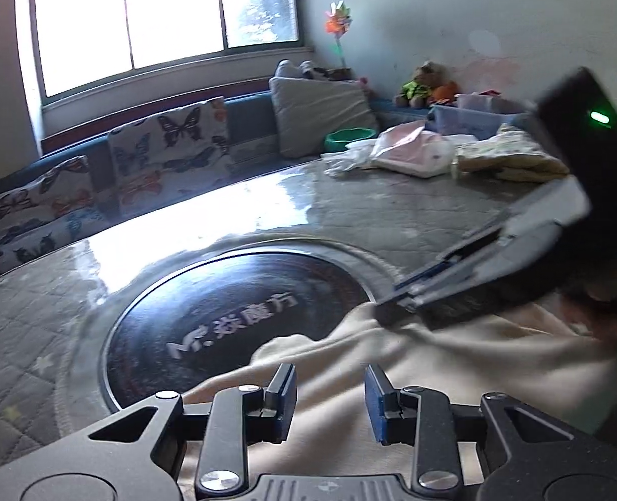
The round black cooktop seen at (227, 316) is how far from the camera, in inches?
I'd say 12.0 in.
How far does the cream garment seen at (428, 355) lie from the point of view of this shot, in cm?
I'd estimate 20.1 cm.
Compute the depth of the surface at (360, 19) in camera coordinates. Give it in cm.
Around 221.9 cm.
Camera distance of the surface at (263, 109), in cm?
195.8 cm.
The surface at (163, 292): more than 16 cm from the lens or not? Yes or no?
yes
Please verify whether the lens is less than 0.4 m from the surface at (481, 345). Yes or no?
yes
